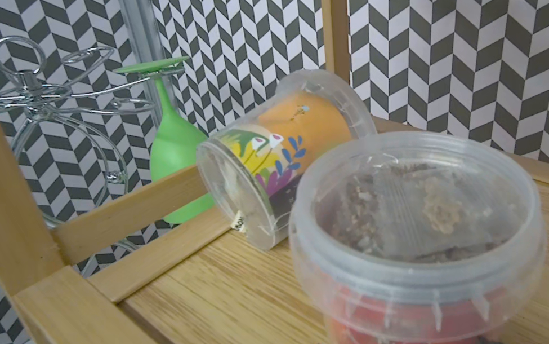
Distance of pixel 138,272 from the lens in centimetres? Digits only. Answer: 19.0
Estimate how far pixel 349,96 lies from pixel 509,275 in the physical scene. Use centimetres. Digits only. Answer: 12.5
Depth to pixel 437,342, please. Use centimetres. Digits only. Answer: 8.6
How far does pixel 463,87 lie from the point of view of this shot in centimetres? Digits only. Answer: 35.7
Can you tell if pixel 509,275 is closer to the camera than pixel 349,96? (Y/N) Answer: Y
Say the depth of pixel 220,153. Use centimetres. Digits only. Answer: 17.7
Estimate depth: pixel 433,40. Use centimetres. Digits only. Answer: 35.7
